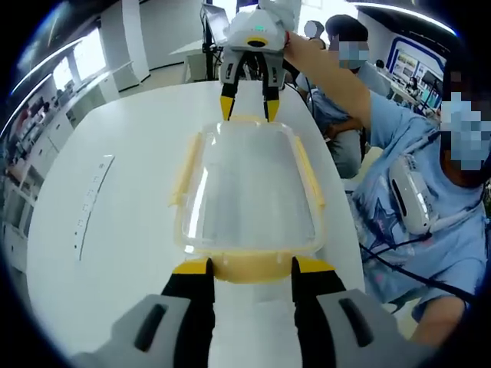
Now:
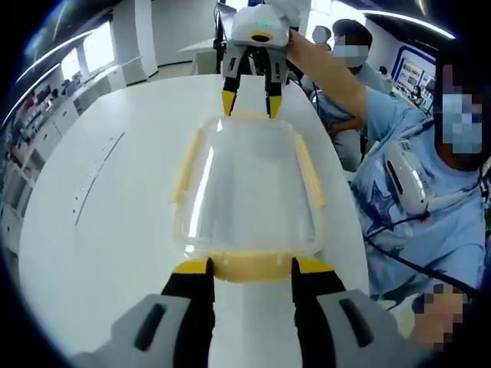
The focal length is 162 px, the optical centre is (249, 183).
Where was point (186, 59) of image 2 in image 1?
[177, 61]
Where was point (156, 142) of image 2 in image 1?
[148, 172]
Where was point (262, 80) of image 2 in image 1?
[259, 85]
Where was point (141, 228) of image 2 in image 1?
[146, 271]
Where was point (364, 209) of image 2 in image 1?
[366, 224]
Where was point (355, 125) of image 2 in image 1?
[355, 125]
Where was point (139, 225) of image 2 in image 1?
[143, 267]
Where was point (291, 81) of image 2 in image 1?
[287, 85]
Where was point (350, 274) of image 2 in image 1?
hidden
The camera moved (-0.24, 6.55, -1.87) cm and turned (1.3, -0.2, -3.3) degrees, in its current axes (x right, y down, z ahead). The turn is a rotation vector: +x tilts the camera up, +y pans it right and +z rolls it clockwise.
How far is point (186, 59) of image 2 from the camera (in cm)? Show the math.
In image 1: (177, 61)
Lens distortion: too large to triangulate
Estimated depth ≈ 326.3 cm
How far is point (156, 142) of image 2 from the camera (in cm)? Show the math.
In image 1: (148, 172)
Lens distortion: too large to triangulate
Estimated depth ≈ 32.3 cm
